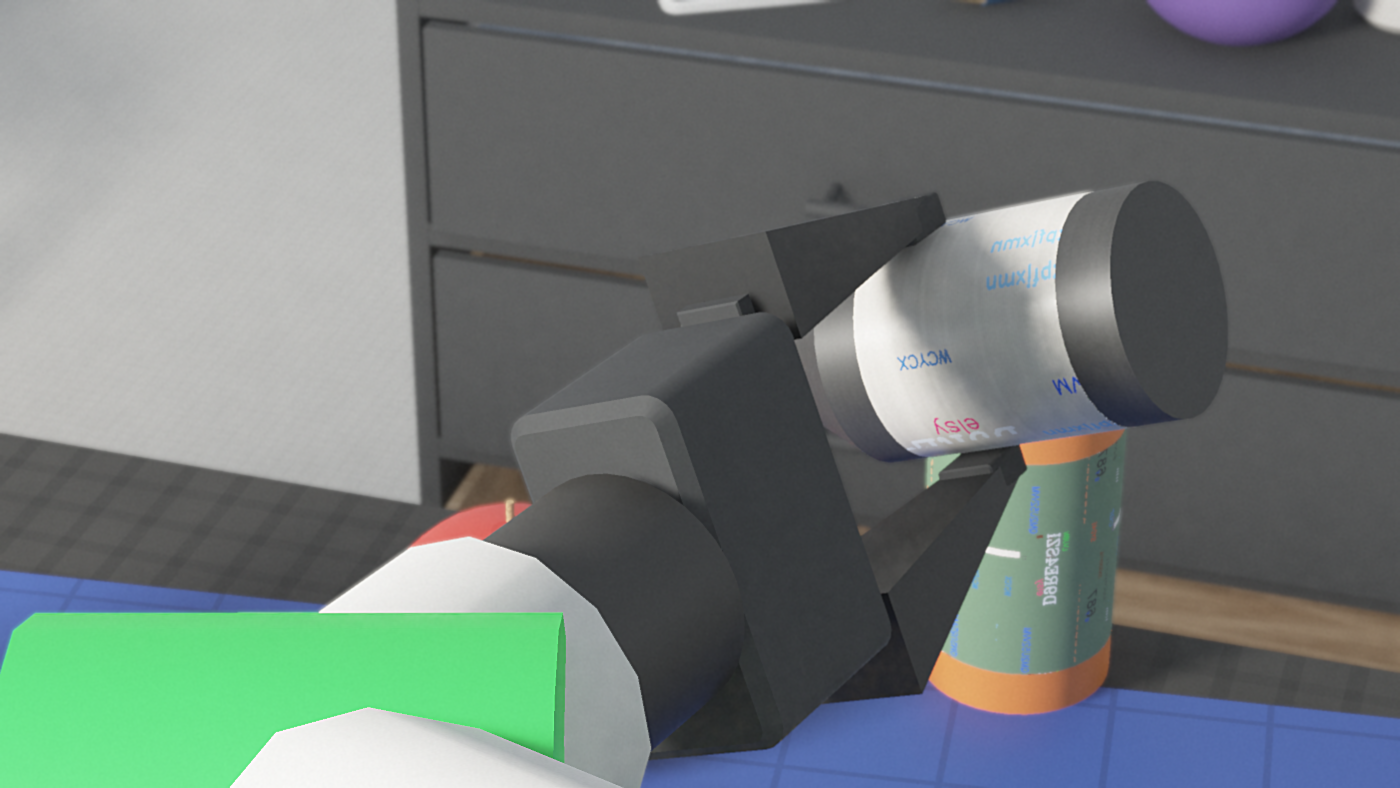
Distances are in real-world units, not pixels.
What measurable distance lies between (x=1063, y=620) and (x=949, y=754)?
0.054 m

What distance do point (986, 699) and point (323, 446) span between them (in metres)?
1.840

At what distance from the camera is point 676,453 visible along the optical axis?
706 mm

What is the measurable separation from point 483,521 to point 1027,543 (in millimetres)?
163

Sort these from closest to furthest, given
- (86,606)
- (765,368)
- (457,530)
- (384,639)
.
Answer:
(384,639), (765,368), (457,530), (86,606)

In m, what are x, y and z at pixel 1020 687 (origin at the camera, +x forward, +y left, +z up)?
(1.030, -0.099, -0.091)

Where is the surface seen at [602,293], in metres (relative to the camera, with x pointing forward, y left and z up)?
(2.091, 0.061, 0.063)

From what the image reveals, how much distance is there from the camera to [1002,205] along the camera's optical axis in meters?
1.977

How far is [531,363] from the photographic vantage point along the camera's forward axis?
7.000 feet

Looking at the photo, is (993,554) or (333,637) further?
(993,554)

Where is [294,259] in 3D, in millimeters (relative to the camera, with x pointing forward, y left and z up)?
(3117, 379, 126)

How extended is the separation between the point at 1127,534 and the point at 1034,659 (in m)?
1.051

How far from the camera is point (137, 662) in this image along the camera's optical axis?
60.4 cm

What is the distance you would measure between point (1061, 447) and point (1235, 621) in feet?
4.101

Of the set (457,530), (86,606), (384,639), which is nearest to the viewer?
(384,639)

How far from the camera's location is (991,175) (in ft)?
6.460

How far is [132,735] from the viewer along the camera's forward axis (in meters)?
0.591

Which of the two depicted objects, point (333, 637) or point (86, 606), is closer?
point (333, 637)

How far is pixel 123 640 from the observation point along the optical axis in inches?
24.01

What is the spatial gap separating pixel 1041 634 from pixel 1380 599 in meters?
1.060

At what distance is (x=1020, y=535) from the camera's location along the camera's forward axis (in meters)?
1.002

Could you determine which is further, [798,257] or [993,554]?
[993,554]

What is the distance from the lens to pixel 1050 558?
3.301 ft
